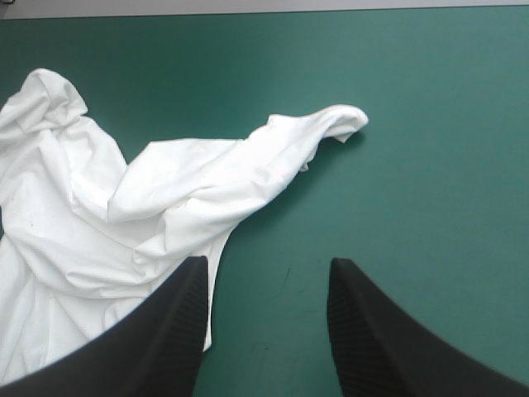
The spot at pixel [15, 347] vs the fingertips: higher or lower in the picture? In the picture, the spot at pixel [15, 347] appears lower than the fingertips.
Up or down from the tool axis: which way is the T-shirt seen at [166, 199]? Go down.
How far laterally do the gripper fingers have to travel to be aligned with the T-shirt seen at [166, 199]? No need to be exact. I'd say 11 cm left.
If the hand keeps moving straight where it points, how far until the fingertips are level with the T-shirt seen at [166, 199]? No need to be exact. 31 cm.
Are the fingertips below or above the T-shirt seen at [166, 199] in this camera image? In the camera image, the fingertips are below the T-shirt seen at [166, 199].
